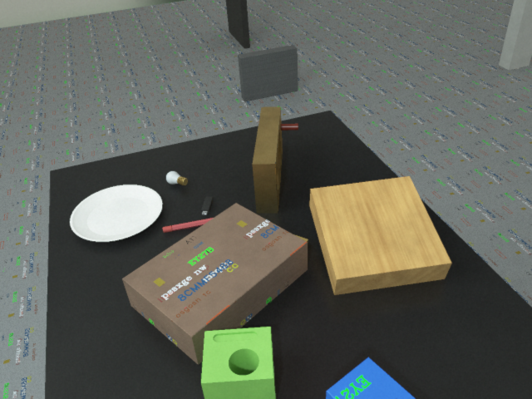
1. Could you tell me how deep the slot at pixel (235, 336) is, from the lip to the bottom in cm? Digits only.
0.3
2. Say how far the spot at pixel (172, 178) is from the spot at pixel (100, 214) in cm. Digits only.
13.6
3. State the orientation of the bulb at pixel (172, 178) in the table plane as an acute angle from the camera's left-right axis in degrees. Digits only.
31
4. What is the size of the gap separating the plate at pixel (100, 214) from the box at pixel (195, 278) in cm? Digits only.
10.6
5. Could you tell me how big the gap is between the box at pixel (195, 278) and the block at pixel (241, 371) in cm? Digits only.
0.5
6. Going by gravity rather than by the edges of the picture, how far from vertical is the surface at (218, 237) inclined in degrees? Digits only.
90
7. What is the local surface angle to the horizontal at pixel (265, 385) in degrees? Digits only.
90
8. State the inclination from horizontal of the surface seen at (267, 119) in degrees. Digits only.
0
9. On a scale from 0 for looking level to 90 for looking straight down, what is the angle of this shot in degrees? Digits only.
37
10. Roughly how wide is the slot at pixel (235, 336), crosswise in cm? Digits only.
1.1
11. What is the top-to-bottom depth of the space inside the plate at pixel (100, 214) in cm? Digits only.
0.9
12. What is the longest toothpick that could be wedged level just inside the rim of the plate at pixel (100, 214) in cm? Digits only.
14.3
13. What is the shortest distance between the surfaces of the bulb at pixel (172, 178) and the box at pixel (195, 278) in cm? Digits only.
15.6
